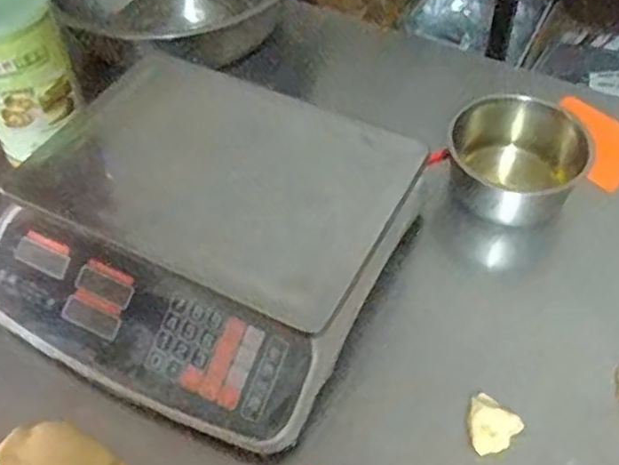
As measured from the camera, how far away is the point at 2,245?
0.62 metres

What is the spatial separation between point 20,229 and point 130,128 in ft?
0.45

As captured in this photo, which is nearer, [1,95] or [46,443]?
[46,443]

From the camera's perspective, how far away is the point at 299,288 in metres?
0.55

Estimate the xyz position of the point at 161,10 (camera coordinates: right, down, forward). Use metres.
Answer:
(-0.211, -0.317, 0.963)

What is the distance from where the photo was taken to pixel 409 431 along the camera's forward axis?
0.57 m

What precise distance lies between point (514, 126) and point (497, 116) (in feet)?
0.07

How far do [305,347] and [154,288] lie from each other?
14.5 centimetres

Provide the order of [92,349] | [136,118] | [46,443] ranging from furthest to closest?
[136,118] → [92,349] → [46,443]

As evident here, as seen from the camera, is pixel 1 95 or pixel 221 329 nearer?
pixel 221 329

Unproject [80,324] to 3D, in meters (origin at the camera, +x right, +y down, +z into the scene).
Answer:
(-0.199, 0.080, 0.594)

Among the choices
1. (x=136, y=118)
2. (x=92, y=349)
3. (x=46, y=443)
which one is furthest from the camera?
(x=136, y=118)

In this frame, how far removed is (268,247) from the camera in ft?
1.87

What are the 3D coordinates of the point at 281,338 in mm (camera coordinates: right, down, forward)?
(-23, 85, 546)

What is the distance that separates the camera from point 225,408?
54.8 centimetres

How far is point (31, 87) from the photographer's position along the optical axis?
0.68 meters

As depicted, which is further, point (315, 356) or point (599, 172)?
point (599, 172)

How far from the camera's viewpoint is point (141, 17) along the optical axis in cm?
95.0

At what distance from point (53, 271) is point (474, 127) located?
0.45m

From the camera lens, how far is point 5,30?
0.66 meters

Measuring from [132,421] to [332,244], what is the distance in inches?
8.94

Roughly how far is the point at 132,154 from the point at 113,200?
4.9 centimetres

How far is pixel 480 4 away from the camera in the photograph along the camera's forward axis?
1.73 meters
